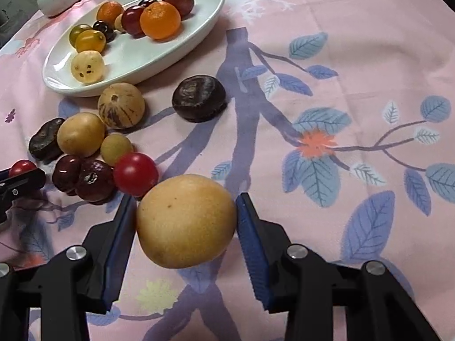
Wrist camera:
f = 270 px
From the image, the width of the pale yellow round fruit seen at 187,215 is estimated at 0.042 m.
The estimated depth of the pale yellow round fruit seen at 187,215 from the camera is 0.103 m.
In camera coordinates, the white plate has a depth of 0.308 m.
